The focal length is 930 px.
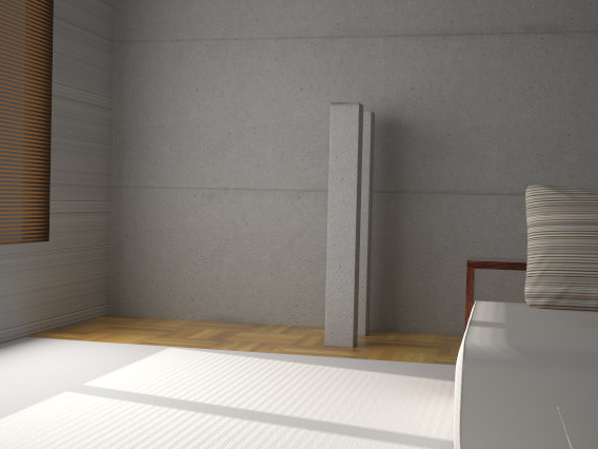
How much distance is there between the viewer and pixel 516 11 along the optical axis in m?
7.09

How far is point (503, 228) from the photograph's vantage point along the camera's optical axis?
23.4 ft

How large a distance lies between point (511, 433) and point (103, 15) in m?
5.50

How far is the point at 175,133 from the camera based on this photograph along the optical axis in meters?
7.69

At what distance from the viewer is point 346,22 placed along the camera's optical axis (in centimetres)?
737

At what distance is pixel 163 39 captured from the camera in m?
7.70

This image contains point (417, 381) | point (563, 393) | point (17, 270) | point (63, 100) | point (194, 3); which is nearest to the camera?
point (563, 393)

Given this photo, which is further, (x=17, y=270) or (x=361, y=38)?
(x=361, y=38)

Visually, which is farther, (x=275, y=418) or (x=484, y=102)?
(x=484, y=102)

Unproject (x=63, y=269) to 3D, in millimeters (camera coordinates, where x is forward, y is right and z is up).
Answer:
(7021, -1791, -340)

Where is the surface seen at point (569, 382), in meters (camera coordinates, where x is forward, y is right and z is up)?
(3.21, 0.92, -0.54)

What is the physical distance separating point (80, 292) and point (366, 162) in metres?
2.47

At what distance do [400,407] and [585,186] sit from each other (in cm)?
314

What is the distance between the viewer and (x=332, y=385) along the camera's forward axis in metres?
5.11

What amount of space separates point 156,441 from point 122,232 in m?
4.17

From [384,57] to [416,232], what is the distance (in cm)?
139

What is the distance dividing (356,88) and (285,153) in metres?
0.76

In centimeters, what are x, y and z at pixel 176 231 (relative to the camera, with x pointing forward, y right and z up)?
(771, -102, -6)

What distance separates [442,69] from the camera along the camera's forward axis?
722 cm

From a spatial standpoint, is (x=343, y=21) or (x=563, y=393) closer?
(x=563, y=393)

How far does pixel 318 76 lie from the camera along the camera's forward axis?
24.4ft

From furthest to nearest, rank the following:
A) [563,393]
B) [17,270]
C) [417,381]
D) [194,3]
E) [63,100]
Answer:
[194,3] → [63,100] → [17,270] → [417,381] → [563,393]

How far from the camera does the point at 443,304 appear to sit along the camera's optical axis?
7.25 meters
